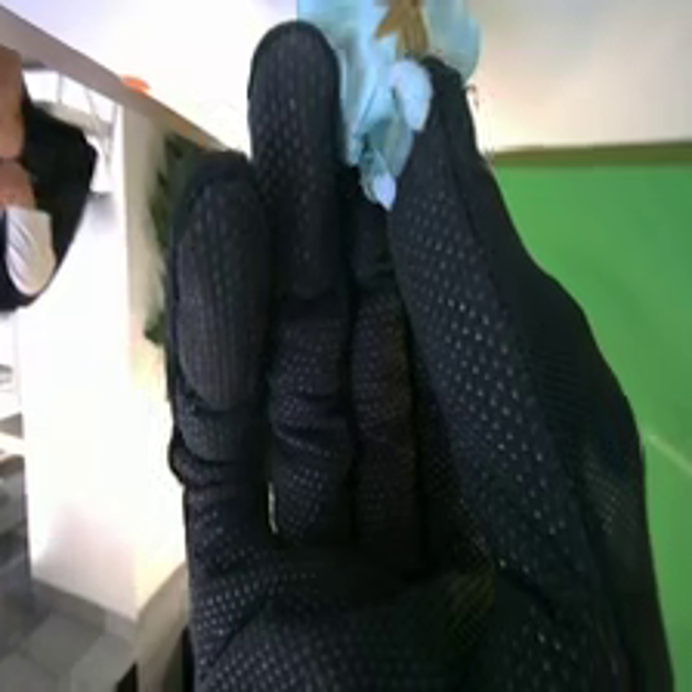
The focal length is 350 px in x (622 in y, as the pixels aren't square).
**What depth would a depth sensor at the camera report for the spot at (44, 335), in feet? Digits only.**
8.7

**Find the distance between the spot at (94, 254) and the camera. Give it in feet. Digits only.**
8.2

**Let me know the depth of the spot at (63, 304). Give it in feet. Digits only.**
8.5

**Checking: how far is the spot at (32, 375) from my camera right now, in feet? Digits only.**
9.0

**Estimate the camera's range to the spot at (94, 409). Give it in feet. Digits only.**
8.7

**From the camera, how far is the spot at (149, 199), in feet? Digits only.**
8.4

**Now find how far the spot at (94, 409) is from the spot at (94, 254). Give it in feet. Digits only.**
2.2

